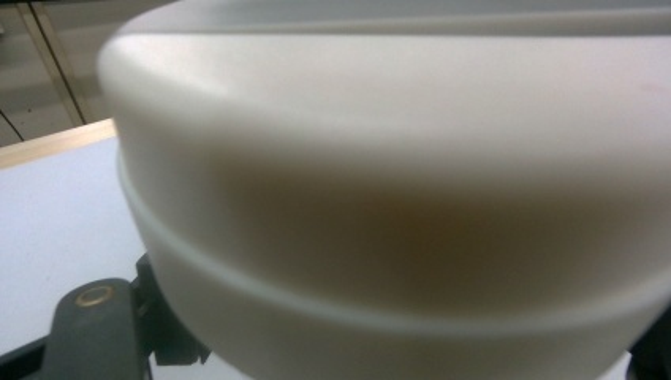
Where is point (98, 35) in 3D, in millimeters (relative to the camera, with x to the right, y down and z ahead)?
(-845, -552, 1215)

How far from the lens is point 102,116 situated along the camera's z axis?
1318 mm

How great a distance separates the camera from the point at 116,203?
0.857 ft

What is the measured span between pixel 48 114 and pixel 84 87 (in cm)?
15.0

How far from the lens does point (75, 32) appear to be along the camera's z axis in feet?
3.800

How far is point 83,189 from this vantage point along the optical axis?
27.3 cm

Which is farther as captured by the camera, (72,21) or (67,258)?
(72,21)

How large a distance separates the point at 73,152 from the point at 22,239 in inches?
4.60

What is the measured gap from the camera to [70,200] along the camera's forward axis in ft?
0.859

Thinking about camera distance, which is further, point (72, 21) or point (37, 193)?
point (72, 21)

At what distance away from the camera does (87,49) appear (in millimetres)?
1206

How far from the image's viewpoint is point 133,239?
0.230 meters

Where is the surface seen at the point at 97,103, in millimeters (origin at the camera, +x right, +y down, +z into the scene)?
(-902, -328, 1290)

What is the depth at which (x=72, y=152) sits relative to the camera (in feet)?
1.038

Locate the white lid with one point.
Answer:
(396, 197)

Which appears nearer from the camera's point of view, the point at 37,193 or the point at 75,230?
the point at 75,230

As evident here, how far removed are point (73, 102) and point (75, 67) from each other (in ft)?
0.401

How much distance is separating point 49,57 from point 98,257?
51.28 inches
